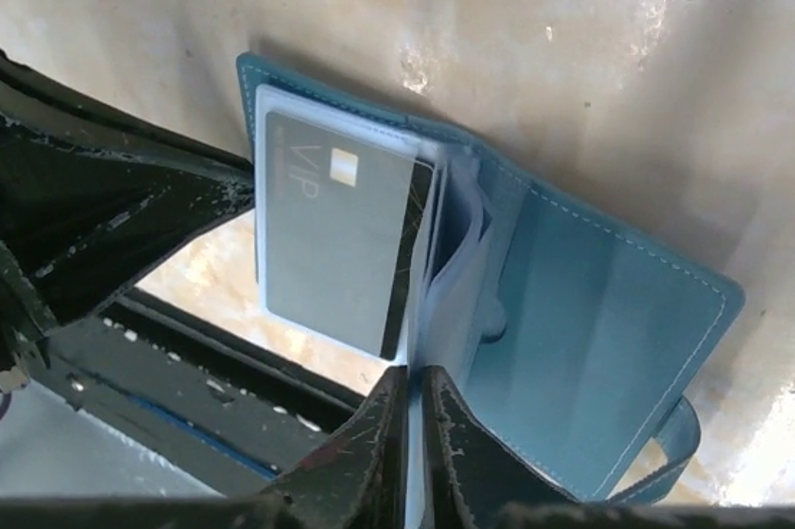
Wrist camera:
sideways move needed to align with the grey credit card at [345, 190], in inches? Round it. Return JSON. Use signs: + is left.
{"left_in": 1}
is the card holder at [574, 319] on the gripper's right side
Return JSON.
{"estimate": true}
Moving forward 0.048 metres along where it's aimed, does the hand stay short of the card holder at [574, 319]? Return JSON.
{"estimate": false}
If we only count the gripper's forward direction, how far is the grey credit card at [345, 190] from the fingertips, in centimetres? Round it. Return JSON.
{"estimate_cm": 7}
